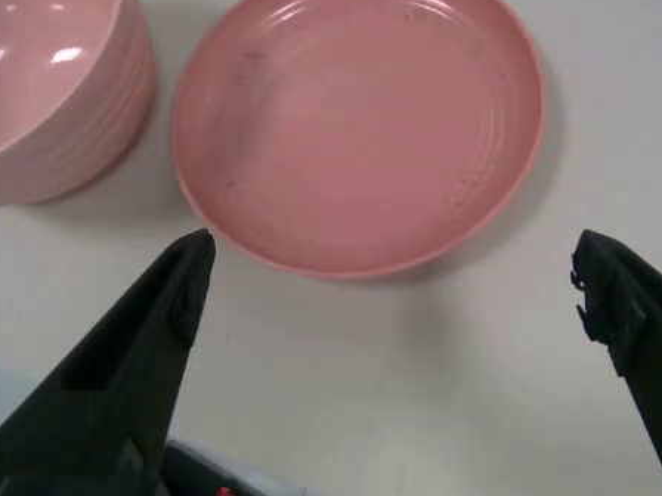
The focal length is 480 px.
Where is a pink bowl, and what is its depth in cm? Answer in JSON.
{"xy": [15, 58], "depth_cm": 25.6}
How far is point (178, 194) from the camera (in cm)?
22.6
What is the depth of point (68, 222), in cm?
23.1
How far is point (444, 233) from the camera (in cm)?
19.9
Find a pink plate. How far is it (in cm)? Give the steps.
Position in the image: (356, 121)
Edges: (173, 135), (538, 135)
Size in pixels = 538 - 173 = 365 px
Actual size ≈ 16.0 cm
Depth = focal length × actual size / size in pixels = 480 × 16.0 / 365 = 21.0 cm
